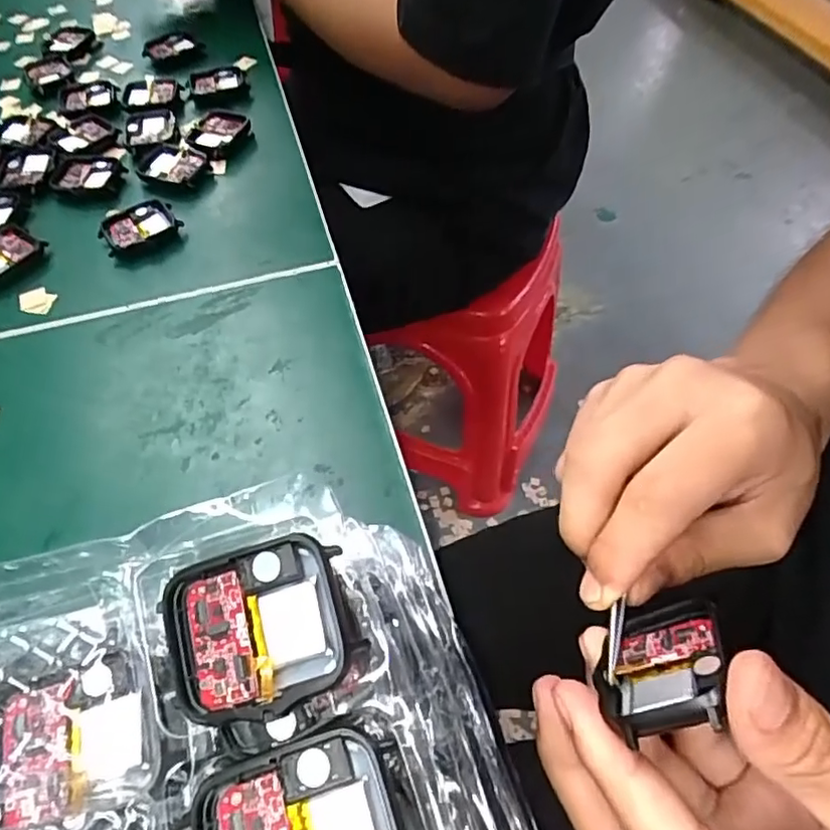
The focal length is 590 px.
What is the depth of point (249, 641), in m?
0.143
